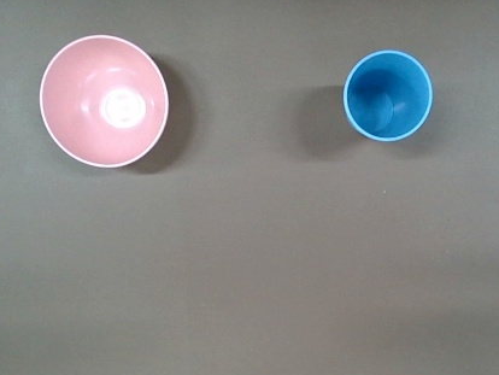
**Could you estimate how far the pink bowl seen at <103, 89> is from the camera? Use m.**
0.525

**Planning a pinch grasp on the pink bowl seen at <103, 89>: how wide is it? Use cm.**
13.3

